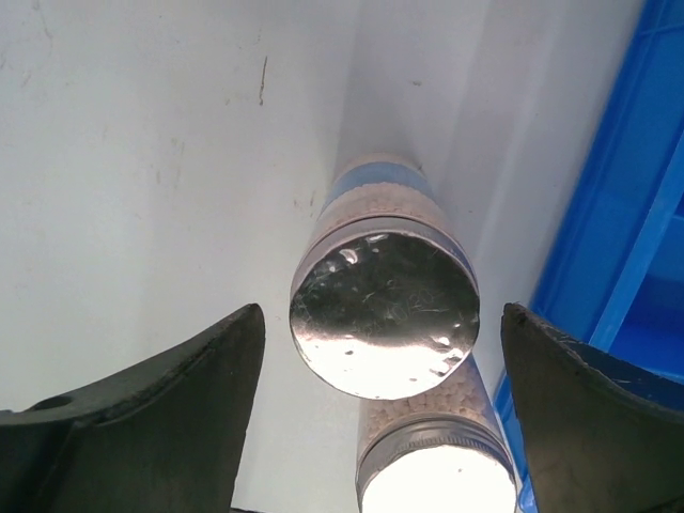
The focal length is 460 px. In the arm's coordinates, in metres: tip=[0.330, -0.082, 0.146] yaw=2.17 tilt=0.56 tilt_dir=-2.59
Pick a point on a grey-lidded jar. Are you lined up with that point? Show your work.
Grey-lidded jar: at (383, 289)
Spot straight below the gripper: (382, 312)
Error right in the picture ~ 0.000 m
Error up in the picture ~ 0.014 m
Picture right, in the arm's axes = (cos(yaw), sin(yaw)) = (cos(2.17), sin(2.17)) = (-0.564, 0.826)
Picture up, in the arm's axes = (-sin(yaw), cos(yaw)) = (-0.826, -0.564)
Move = error right * picture right + error up * picture up = 0.000 * (-0.564, 0.826) + 0.014 * (-0.826, -0.564) = (-0.012, -0.008) m
Target = tip + move = (0.330, -0.082) + (-0.012, -0.008) = (0.318, -0.090) m
Length of the move = sqrt((-0.012)**2 + (-0.008)**2) = 0.014 m
Lined up (within 0.02 m)? 0.014 < 0.02, so yes
